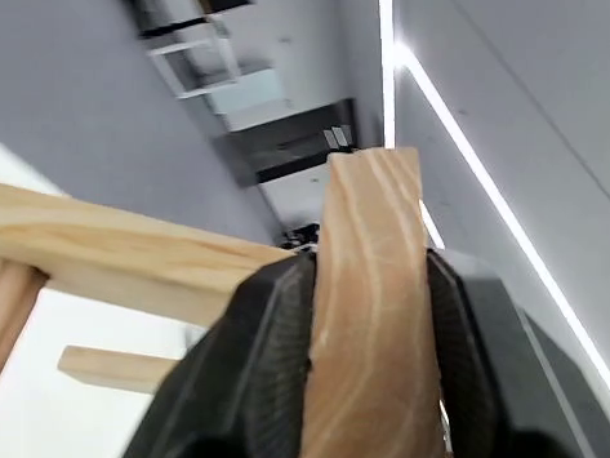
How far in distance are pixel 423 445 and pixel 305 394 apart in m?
0.024

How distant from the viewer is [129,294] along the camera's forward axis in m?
0.132

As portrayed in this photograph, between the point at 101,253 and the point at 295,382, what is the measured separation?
82 mm

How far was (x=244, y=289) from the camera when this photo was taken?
7.2 centimetres

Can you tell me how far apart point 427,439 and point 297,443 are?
24mm

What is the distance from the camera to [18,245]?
126 mm

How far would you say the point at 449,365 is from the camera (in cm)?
6.8

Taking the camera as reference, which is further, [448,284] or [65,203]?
[65,203]

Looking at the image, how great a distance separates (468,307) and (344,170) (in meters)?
0.062

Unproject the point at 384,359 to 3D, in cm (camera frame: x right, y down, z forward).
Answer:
(1.6, 2.6, 7.6)

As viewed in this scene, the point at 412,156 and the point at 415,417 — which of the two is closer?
the point at 415,417

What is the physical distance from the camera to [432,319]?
8.1 cm

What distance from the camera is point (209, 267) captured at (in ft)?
0.381

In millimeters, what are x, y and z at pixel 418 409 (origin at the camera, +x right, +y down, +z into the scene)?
(21, 34, 70)

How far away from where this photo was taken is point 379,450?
68 millimetres

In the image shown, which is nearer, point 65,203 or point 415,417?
point 415,417

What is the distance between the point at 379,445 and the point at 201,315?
74 mm

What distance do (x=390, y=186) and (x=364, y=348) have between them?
0.161 feet

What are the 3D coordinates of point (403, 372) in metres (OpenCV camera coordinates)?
(0.019, 0.028, 0.074)

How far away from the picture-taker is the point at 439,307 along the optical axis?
78 millimetres

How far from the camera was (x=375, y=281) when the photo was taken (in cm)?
8.8
